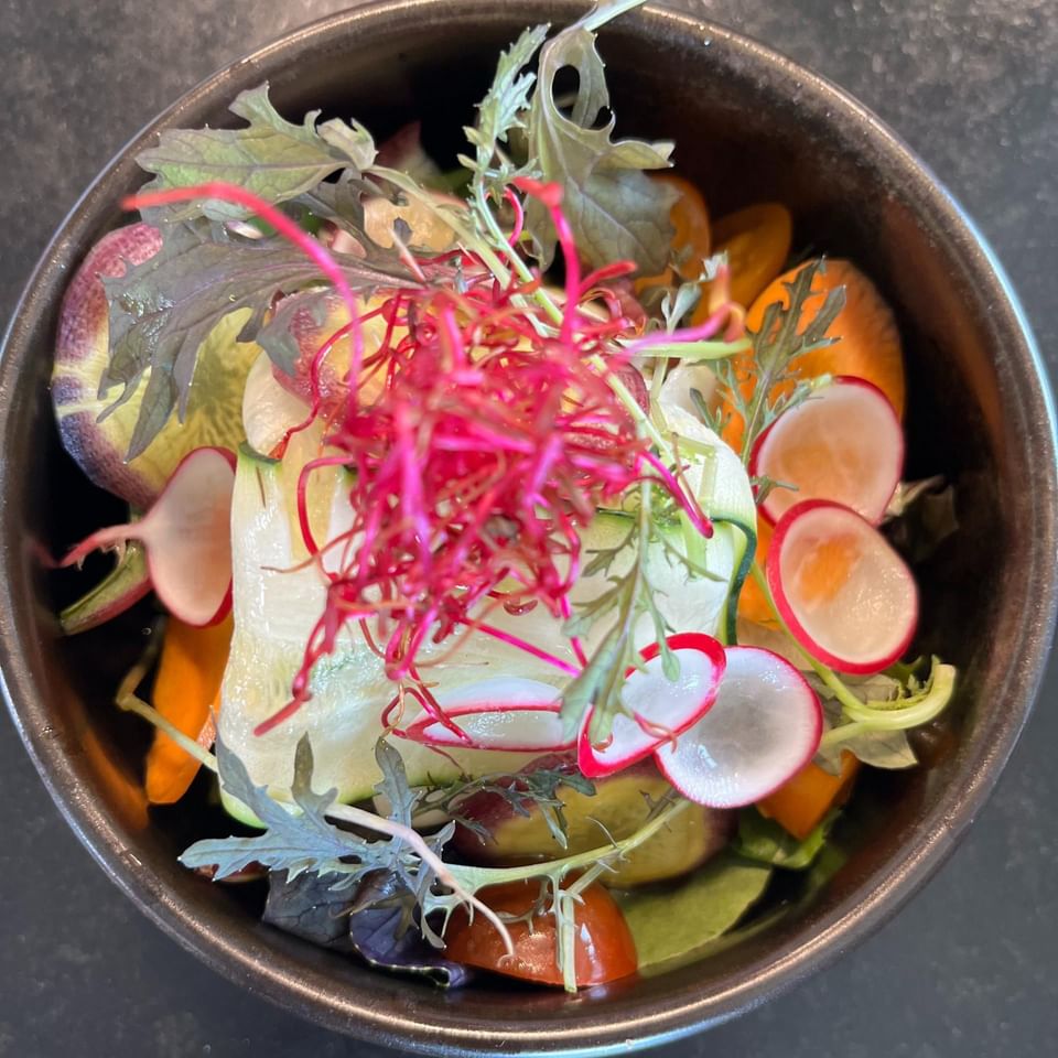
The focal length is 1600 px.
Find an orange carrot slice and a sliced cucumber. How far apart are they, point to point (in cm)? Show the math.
Orange carrot slice: at (186, 703), depth: about 26.4 cm
Sliced cucumber: at (362, 673), depth: about 23.8 cm
Gap across the image: about 3.2 cm
Depth gap = 26.4 - 23.8 = 2.6 cm
Distance = sqrt(gap across the image^2 + depth gap^2) = sqrt(3.2^2 + 2.6^2) = 4.1 cm
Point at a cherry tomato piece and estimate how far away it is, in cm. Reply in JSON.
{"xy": [539, 941], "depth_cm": 25.2}
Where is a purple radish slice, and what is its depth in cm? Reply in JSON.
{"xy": [92, 364], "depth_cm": 25.2}
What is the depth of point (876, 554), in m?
0.258
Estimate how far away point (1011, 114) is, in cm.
31.5
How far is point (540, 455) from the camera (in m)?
0.206
